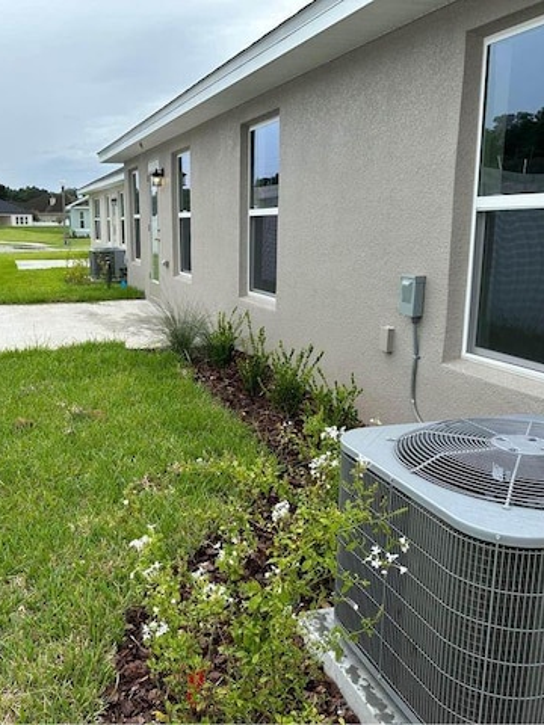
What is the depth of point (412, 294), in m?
3.734
